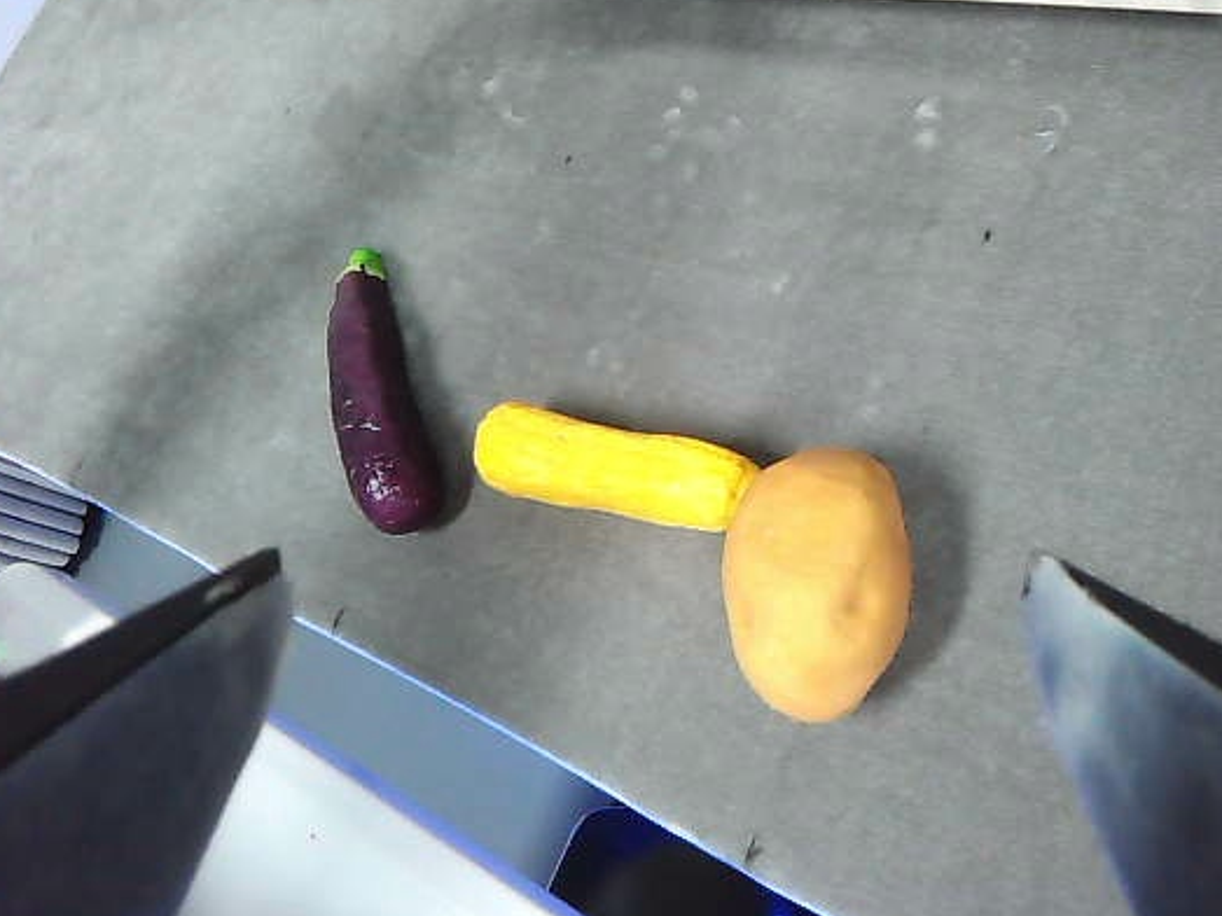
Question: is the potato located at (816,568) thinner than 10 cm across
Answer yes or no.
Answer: Yes

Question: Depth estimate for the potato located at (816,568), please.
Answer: 338 mm

